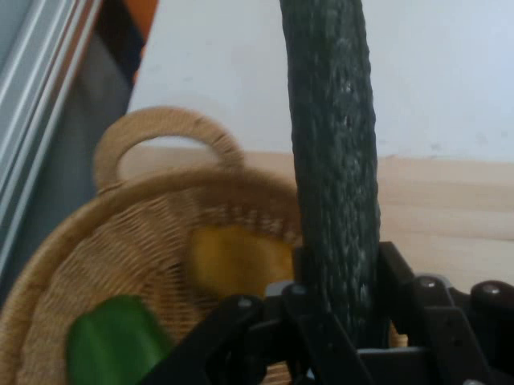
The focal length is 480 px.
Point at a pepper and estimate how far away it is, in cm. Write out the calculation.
Position in the image: (113, 342)
Edge pixels: (67, 340), (170, 340)
Size in pixels = 170 − 67 = 103 px
Actual size ≈ 6.7 cm
Distance from the camera = focal length × actual size ÷ size in pixels = 480 × 6.7 ÷ 103 = 31.2 cm
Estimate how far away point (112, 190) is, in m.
0.349
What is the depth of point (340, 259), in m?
0.157
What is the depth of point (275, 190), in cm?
35.9
